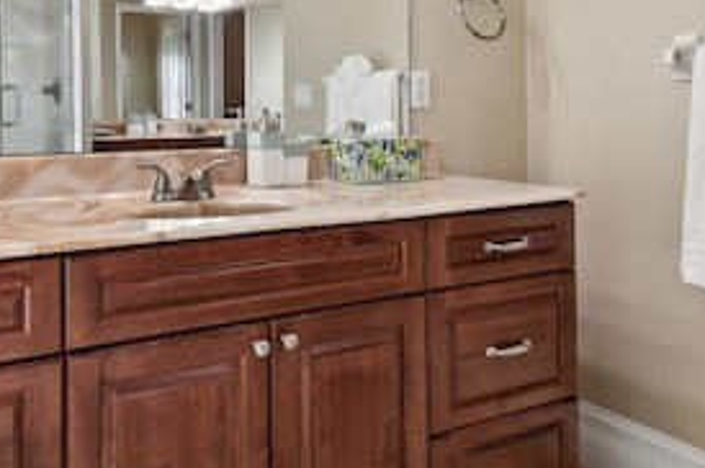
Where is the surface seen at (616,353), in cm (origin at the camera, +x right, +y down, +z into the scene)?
(79, 34, 229)

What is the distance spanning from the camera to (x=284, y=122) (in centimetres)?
190

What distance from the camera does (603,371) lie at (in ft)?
7.66

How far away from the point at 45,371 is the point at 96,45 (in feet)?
2.79

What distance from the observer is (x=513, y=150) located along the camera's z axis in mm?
2387

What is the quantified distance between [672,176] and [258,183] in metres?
1.18

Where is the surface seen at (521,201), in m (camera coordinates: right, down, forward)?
(0.37, -0.09, 1.61)

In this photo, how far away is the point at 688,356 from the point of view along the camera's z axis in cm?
209

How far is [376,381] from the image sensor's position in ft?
4.73

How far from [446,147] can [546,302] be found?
2.27ft

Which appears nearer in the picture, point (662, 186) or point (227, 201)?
point (227, 201)

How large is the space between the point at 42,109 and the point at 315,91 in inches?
30.1

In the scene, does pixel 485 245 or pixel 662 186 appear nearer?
pixel 485 245

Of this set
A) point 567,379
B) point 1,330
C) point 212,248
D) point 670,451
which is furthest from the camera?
point 670,451

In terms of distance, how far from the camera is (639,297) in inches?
86.3

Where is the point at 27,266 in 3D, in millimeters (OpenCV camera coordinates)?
(-498, 45, 1011)

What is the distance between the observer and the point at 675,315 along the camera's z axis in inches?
82.8

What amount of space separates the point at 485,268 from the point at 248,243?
586 mm

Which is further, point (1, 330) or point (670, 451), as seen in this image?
point (670, 451)

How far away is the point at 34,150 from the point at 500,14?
1.55m

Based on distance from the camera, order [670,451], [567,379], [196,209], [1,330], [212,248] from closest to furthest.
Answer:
1. [1,330]
2. [212,248]
3. [196,209]
4. [567,379]
5. [670,451]

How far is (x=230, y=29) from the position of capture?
177 cm

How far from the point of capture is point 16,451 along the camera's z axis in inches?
41.1
